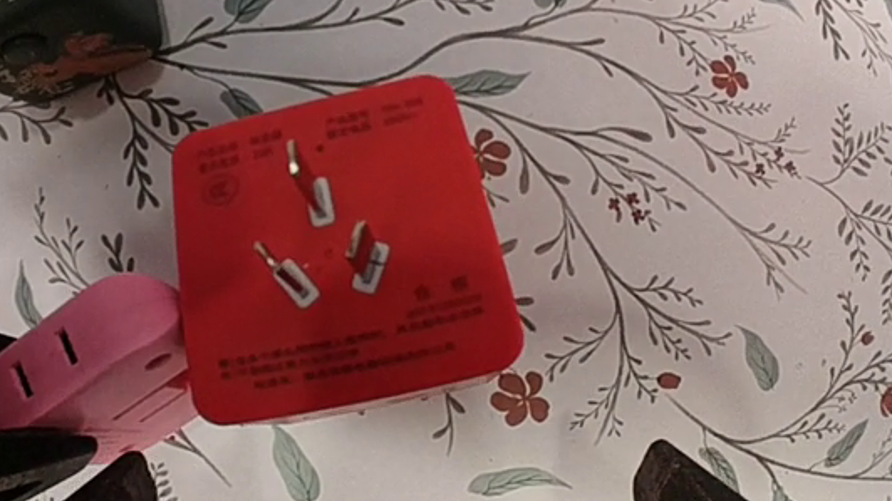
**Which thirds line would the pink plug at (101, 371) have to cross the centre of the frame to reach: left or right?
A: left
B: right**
B

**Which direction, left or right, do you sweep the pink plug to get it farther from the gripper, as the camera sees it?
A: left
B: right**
A

